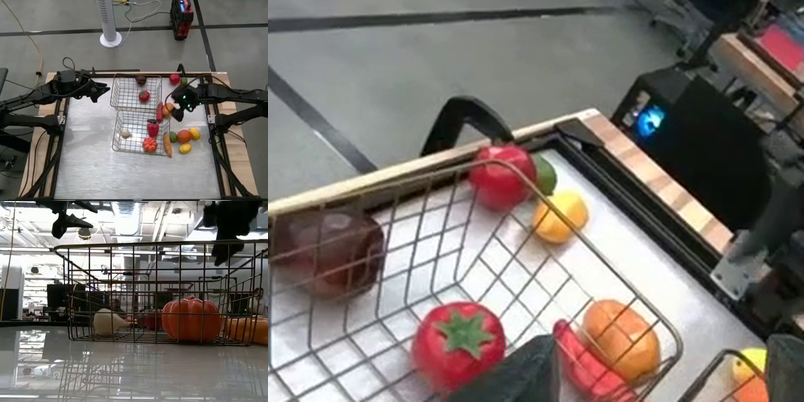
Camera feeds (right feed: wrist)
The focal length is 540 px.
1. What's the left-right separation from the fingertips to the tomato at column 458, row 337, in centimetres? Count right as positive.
-13
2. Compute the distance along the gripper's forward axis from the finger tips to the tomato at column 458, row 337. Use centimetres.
26
